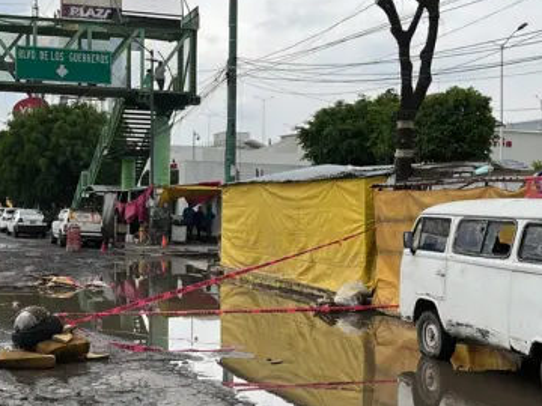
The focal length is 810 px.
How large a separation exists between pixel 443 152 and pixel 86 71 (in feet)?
55.7

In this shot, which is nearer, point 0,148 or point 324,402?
point 324,402

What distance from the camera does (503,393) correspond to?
8327mm

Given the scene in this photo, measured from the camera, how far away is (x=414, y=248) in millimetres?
10268

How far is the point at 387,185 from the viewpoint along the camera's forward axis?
14343mm

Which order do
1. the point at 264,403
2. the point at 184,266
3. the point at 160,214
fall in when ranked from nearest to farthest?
the point at 264,403
the point at 184,266
the point at 160,214

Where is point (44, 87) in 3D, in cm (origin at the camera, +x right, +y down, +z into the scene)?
(-808, -412, 2847)

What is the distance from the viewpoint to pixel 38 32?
95.5 ft

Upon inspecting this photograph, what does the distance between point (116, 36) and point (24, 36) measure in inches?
137

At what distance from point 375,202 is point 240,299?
357cm

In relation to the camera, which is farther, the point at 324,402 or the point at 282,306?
the point at 282,306

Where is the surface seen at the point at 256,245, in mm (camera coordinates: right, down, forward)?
(-350, 1039, 19557)

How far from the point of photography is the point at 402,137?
1537 centimetres

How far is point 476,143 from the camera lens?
37626 millimetres

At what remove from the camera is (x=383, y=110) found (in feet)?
140

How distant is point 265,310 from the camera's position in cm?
1445

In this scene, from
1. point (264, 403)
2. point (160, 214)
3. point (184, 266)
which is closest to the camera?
point (264, 403)

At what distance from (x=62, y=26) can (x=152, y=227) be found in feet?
27.9

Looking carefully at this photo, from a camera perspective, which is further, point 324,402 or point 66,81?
point 66,81

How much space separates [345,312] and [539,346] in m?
6.24

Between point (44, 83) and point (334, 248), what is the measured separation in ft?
54.2

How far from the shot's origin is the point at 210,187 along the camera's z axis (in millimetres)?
29368

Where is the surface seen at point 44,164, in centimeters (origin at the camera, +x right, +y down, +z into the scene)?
(-1408, -240, 4946)
